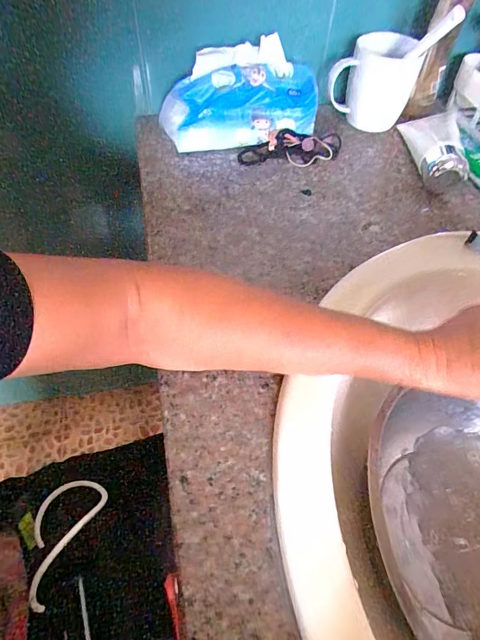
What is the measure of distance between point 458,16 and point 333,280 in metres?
0.320

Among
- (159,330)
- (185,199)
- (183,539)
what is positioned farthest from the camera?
(185,199)

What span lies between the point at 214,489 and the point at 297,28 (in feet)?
1.940

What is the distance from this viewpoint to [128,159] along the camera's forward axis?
507mm

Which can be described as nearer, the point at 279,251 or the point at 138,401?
the point at 279,251

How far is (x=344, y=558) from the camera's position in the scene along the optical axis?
0.812ft

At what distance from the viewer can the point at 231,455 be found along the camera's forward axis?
0.296 metres

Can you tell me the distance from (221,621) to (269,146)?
0.495 m

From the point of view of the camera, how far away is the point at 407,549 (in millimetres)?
343

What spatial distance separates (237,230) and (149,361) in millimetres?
194

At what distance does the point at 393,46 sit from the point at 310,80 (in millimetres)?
115

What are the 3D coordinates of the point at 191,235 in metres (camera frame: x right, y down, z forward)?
(-0.053, -0.092, 0.437)

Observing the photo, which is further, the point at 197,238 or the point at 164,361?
the point at 197,238

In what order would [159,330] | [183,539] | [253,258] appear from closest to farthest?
[183,539] → [159,330] → [253,258]

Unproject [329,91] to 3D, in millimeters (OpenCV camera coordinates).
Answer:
(118, -301, 528)

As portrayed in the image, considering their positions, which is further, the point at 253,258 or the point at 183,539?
the point at 253,258

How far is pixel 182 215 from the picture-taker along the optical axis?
1.489ft

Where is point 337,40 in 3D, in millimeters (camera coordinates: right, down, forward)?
(142, -407, 583)

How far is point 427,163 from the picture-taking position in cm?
46.9

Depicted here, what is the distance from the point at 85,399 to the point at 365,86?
0.997m

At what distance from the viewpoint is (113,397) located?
44.36 inches

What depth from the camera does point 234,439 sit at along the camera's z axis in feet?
0.997

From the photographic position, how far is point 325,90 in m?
0.535
